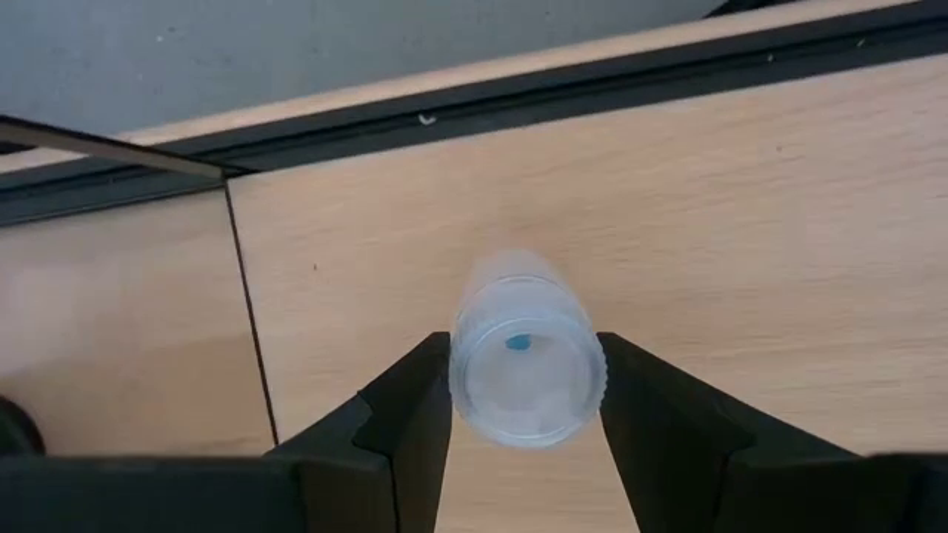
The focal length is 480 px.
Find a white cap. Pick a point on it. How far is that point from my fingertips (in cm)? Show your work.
Where the fingertips would meet: at (522, 355), depth ≈ 11.0 cm
White cap: at (528, 360), depth ≈ 9.4 cm
Forward = object depth - fingertip depth = 9.4 - 11.0 = -1.6 cm
Right of the fingertips ≈ 0.0 cm
Down from the fingertips ≈ -0.2 cm
Straight-line distance = sqrt(forward^2 + right^2 + down^2) = sqrt((-1.6)^2 + 0.0^2 + (-0.2)^2) = 1.6 cm
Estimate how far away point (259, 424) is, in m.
0.21
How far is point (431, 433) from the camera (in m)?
0.08
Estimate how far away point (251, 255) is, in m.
0.15
